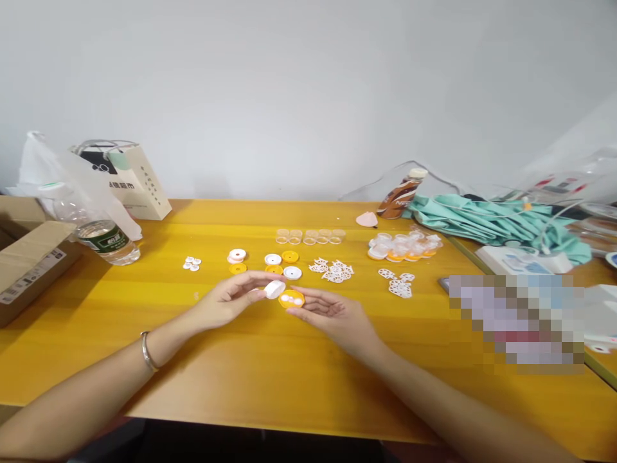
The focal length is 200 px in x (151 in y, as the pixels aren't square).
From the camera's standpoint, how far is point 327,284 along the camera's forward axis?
15.46 inches

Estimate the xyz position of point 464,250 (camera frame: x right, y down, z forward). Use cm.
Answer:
(32.4, 5.7, 55.1)

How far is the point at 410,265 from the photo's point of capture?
1.577 ft

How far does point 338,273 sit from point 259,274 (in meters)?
0.204

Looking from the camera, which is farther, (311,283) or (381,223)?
(381,223)

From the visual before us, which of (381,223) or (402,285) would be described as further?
(381,223)

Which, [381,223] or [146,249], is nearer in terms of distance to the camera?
[146,249]

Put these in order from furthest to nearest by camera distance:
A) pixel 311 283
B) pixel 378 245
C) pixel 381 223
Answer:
pixel 381 223 > pixel 378 245 > pixel 311 283

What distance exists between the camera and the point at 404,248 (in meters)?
0.467

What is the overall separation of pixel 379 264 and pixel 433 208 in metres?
0.242

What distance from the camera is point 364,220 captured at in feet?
1.938

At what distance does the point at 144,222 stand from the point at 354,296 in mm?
546

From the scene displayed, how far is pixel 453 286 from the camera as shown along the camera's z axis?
0.419 meters

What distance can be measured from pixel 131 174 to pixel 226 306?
1.389 feet

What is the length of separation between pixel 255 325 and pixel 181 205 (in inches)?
19.55

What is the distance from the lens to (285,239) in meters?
0.476

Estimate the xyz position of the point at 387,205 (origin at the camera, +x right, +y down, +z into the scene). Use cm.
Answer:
(18.9, -8.8, 59.2)

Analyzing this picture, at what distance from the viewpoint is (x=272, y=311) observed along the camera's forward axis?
32.1 centimetres

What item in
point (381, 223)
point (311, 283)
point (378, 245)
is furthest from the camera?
point (381, 223)

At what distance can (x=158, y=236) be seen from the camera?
42.6 centimetres

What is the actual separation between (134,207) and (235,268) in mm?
362

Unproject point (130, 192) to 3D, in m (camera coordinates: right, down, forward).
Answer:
(-0.419, -0.125, 0.391)

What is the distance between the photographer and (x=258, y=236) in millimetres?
485
